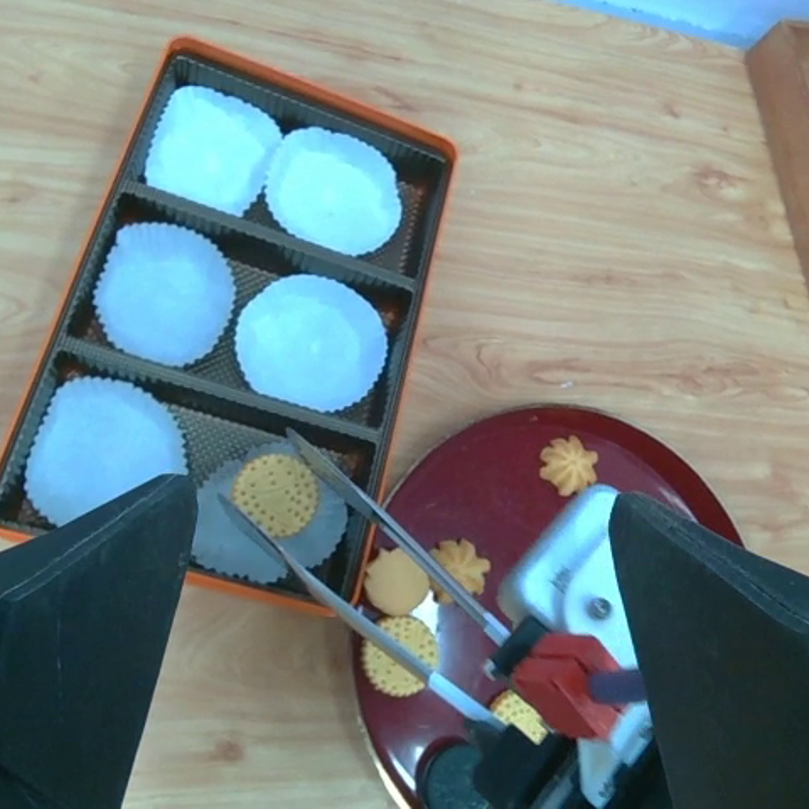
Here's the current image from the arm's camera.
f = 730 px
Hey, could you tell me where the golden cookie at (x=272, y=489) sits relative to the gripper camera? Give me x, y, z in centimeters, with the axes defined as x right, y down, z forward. (-7.7, 4.6, 43.4)
